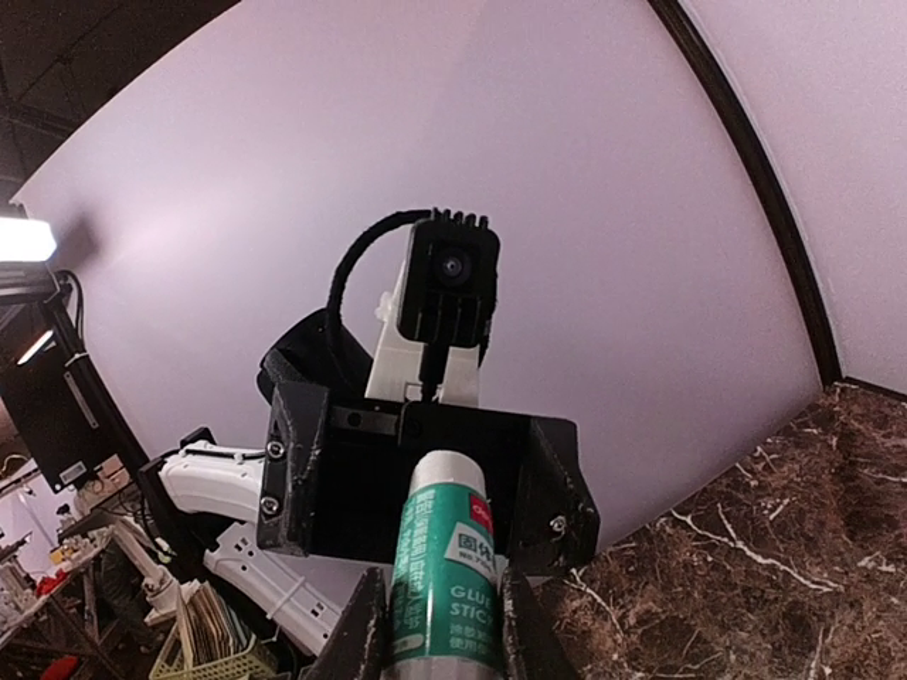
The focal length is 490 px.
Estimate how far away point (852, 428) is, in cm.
48.6
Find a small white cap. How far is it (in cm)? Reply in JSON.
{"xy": [442, 466], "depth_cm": 12.3}
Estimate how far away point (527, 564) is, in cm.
16.2
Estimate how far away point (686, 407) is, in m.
0.633
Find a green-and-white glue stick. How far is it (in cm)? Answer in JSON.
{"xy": [445, 580], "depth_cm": 8.4}
